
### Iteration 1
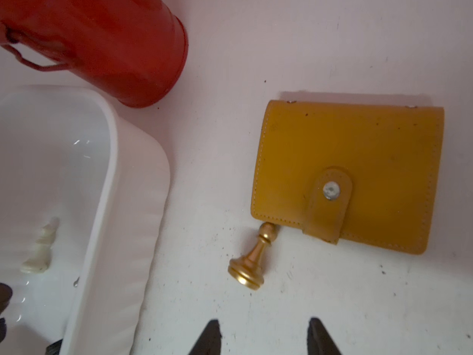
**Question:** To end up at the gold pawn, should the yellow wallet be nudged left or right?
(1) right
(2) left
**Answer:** (2)

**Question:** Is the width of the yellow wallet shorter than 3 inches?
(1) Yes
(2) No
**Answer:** (2)

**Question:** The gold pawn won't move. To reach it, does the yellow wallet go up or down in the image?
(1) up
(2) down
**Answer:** (2)


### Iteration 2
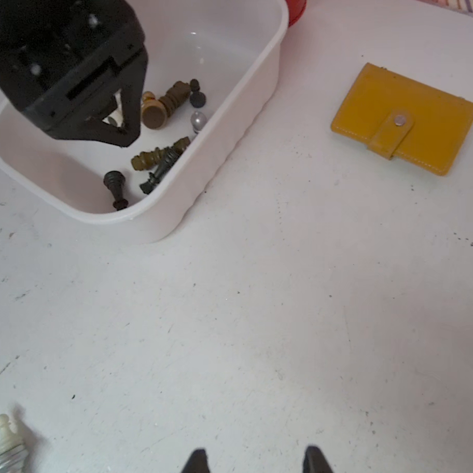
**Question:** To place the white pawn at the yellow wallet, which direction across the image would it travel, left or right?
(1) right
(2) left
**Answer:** (1)

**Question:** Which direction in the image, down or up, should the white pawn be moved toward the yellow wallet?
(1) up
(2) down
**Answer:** (1)

